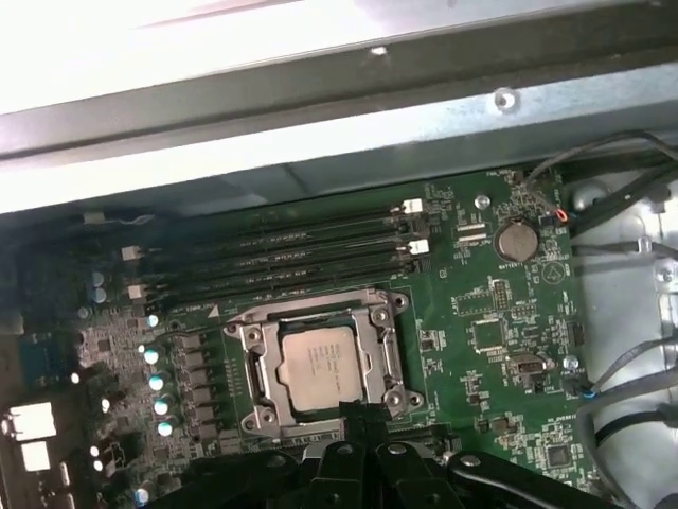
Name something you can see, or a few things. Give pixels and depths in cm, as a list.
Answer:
- cpu (320, 370): 22.8 cm

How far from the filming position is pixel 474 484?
0.103 meters

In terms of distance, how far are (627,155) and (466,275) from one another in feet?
0.390

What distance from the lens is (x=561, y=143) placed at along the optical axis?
184 millimetres

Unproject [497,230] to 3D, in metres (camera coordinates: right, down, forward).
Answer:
(0.087, -0.016, 0.230)

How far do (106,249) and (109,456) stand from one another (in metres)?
0.118

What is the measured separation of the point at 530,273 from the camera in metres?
0.231

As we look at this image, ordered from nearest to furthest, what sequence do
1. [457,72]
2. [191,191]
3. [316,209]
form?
[457,72], [191,191], [316,209]

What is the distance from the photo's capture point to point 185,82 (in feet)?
0.263

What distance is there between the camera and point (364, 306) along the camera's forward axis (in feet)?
0.749

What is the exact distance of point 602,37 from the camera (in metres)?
0.078

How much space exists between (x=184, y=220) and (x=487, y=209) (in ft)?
0.553

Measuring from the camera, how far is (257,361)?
0.235 m

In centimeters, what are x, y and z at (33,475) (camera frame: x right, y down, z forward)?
(-16.5, 11.7, 22.4)

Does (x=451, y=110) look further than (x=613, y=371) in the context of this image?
No

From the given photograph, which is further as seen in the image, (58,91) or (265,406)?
(265,406)

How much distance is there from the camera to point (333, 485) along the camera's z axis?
0.303ft

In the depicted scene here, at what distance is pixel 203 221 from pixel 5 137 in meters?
0.153
